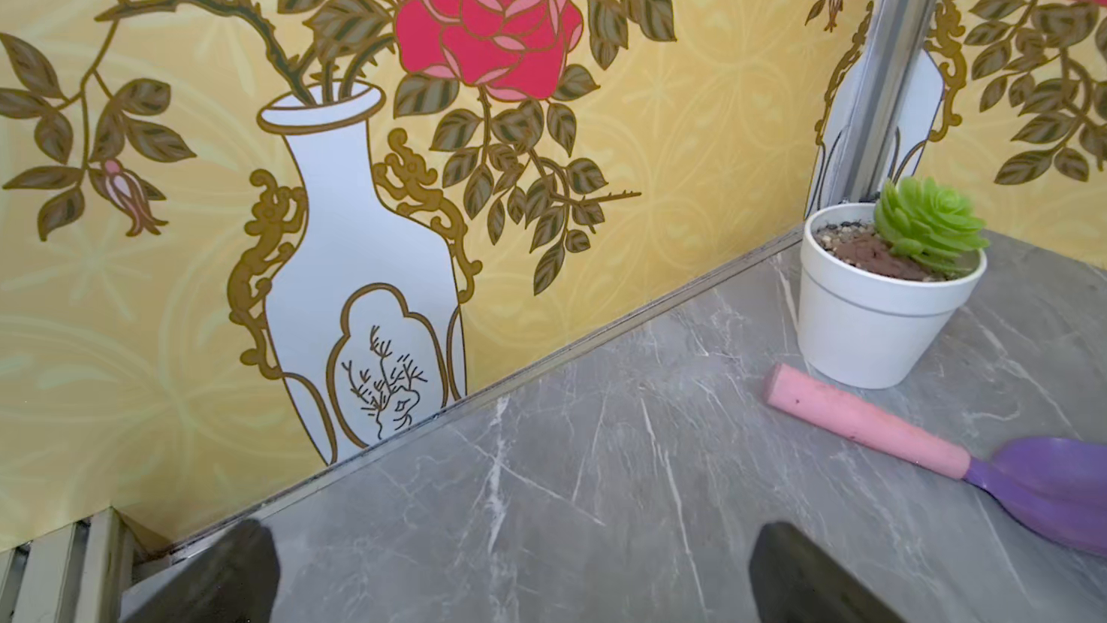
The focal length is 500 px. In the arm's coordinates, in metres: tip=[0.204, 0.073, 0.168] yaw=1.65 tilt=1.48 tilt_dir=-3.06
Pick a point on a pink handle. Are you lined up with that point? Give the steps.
Pink handle: at (872, 426)
Going straight down, the gripper lands: below the image
Gap right in the image ~ 0.197 m
Gap up in the image ~ 0.141 m
Image right, in the arm's axes = (cos(yaw), sin(yaw)) = (cos(1.65), sin(1.65)) = (-0.079, 0.997)
Image up, in the arm's axes = (-sin(yaw), cos(yaw)) = (-0.997, -0.079)
Move = gap right * image right + gap up * image up = 0.197 * (-0.079, 0.997) + 0.141 * (-0.997, -0.079) = (-0.156, 0.185) m
Target = tip + move = (0.204, 0.073) + (-0.156, 0.185) = (0.048, 0.258) m
Distance to move = sqrt((-0.156)**2 + 0.185**2) = 0.242 m
Lined up (within 0.02 m)? 0.242 >= 0.02, so no
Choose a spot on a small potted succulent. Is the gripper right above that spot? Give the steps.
Small potted succulent: at (885, 287)
Going straight down, the gripper lands: below the image
Gap right in the image ~ 0.208 m
Gap up in the image ~ 0.178 m
Image right, in the arm's axes = (cos(yaw), sin(yaw)) = (cos(1.65), sin(1.65)) = (-0.079, 0.997)
Image up, in the arm's axes = (-sin(yaw), cos(yaw)) = (-0.997, -0.079)
Move = gap right * image right + gap up * image up = 0.208 * (-0.079, 0.997) + 0.178 * (-0.997, -0.079) = (-0.194, 0.193) m
Target = tip + move = (0.204, 0.073) + (-0.194, 0.193) = (0.010, 0.266) m
Distance to move = sqrt((-0.194)**2 + 0.193**2) = 0.274 m
Lined up (within 0.02 m)? 0.274 >= 0.02, so no
